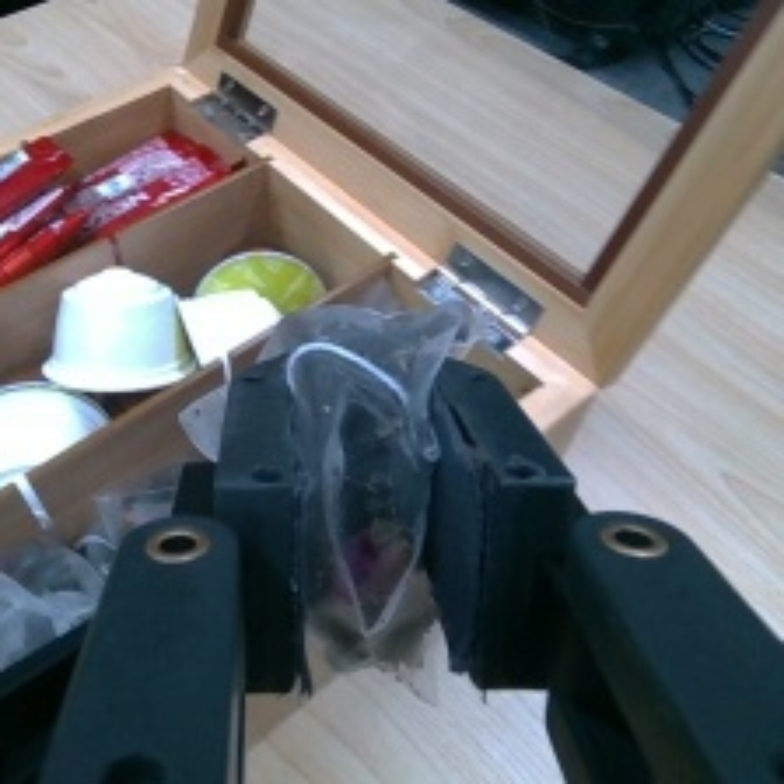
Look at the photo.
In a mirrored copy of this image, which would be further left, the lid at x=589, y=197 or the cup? the lid
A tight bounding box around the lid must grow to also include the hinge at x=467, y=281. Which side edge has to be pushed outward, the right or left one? left
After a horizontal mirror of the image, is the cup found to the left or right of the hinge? right
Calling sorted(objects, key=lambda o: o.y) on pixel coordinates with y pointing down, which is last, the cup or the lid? the cup
